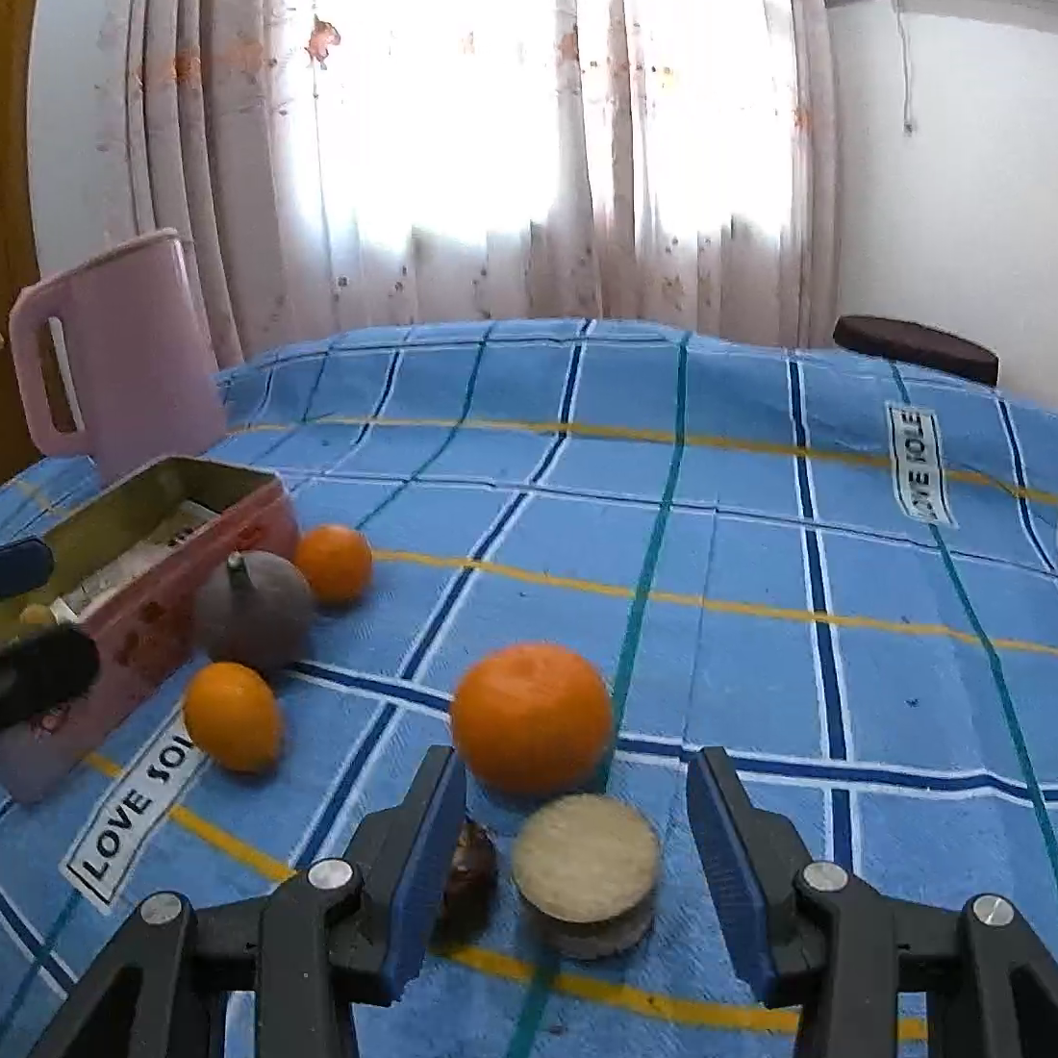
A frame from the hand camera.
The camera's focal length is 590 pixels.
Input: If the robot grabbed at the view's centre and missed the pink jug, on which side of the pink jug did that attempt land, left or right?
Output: right
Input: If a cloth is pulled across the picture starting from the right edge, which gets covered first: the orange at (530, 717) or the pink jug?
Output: the orange
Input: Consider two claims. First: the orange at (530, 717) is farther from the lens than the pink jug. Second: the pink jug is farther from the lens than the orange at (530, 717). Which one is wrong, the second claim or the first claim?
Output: the first claim
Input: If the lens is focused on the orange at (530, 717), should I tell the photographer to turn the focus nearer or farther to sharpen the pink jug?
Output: farther
